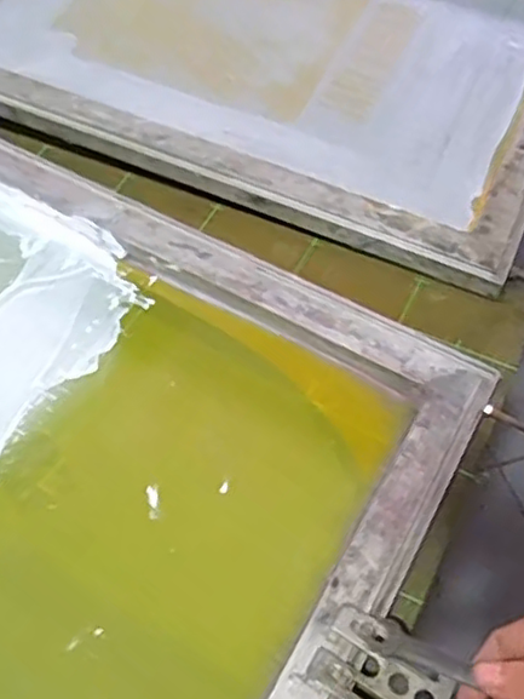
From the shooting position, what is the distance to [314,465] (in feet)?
1.86

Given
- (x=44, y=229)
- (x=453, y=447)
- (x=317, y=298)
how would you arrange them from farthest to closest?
(x=44, y=229) > (x=317, y=298) > (x=453, y=447)

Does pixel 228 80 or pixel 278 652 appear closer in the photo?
pixel 278 652

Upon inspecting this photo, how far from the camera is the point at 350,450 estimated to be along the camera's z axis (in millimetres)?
574

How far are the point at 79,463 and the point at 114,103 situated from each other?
41.4 centimetres

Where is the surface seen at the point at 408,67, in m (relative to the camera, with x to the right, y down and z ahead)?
(0.158, -0.305, 0.813)

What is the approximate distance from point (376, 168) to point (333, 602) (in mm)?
432

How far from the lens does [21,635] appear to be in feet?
1.66

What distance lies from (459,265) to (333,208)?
0.397 feet

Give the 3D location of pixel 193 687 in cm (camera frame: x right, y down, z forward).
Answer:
(-4.5, 21.8, 49.1)

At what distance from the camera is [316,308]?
613 millimetres

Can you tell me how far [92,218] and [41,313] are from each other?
10.1cm

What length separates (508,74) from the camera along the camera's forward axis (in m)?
0.81

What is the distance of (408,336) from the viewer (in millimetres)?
601

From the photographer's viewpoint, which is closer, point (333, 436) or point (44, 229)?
point (333, 436)

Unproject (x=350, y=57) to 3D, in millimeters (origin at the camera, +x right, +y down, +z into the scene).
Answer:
(95, -313, 807)

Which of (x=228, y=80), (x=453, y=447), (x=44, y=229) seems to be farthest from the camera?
(x=228, y=80)

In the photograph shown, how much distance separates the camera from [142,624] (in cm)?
50.9

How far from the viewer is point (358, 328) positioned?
60.4 cm

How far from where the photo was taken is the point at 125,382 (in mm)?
605

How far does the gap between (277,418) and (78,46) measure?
511mm

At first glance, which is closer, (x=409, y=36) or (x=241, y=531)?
(x=241, y=531)

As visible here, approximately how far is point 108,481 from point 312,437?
0.16m
